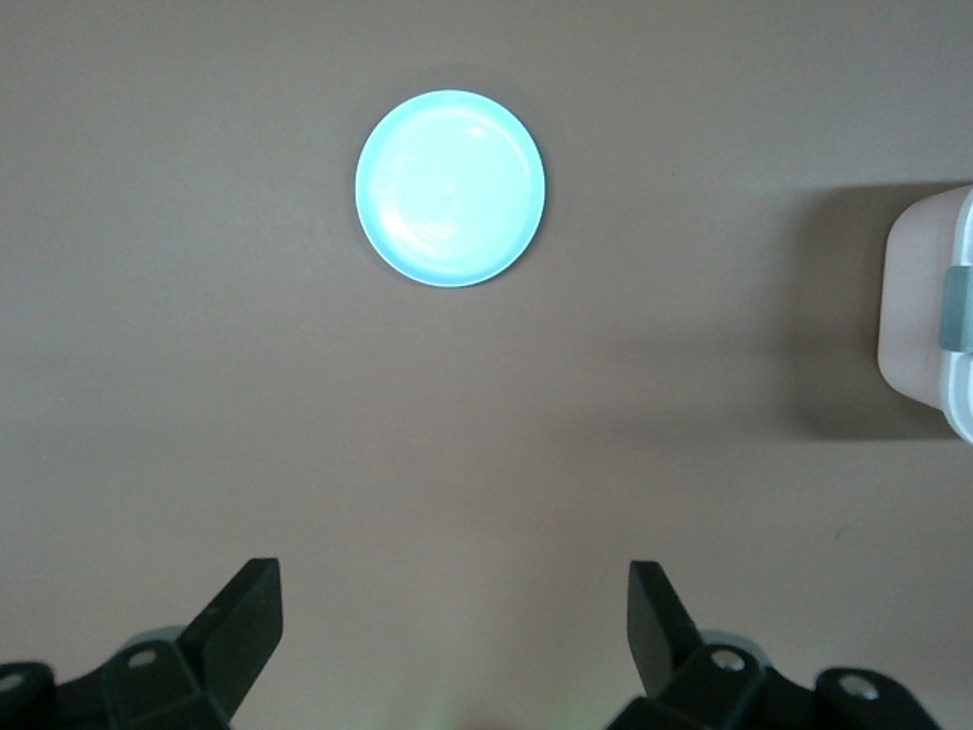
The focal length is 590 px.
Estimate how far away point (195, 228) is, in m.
0.605
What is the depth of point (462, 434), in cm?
62.9
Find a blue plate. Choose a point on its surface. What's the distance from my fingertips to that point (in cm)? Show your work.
Where the fingertips would meet: pixel (454, 594), depth ≈ 16.4 cm
Blue plate: pixel (450, 171), depth ≈ 57.9 cm
Forward = object depth - fingertip depth = 57.9 - 16.4 = 41.5 cm
Right of the fingertips ≈ -3.0 cm
Down from the fingertips ≈ -25.9 cm
Distance = √(forward² + right² + down²) = √(41.5² + (-3.0)² + (-25.9)²) = 49.0 cm
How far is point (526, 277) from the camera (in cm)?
59.9
